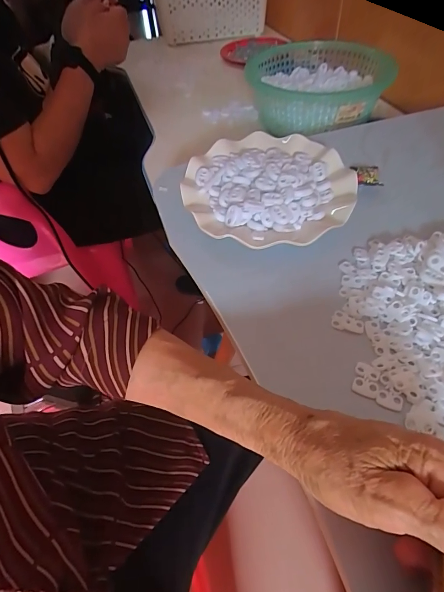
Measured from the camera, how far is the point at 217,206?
36.7 cm

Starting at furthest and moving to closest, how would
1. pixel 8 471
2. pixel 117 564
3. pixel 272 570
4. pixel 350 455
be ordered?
pixel 272 570 → pixel 117 564 → pixel 8 471 → pixel 350 455

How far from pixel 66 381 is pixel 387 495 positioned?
241mm

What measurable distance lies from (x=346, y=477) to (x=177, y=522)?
0.869 feet

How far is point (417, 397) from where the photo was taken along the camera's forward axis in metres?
0.250

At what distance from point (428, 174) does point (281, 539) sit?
761mm

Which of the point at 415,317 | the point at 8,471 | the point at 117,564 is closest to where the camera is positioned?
the point at 8,471

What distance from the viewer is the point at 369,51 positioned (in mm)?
560

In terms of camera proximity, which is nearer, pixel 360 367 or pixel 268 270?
pixel 360 367

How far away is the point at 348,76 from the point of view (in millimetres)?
605

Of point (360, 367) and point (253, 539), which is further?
point (253, 539)

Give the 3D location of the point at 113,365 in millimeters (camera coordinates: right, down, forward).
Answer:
(-80, 51, 263)

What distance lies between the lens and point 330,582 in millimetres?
701

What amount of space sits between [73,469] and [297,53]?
0.692m

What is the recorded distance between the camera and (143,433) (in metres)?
0.415

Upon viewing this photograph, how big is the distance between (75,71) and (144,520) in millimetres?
739

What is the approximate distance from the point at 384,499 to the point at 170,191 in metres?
0.354

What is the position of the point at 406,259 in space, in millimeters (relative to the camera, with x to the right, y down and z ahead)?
(170, -33, 323)

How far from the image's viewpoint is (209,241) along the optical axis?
1.122ft

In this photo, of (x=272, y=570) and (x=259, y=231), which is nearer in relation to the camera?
(x=259, y=231)

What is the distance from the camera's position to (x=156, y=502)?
0.370 meters

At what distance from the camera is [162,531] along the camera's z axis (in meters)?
0.354

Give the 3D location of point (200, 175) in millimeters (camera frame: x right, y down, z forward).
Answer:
(-23, -131, 389)
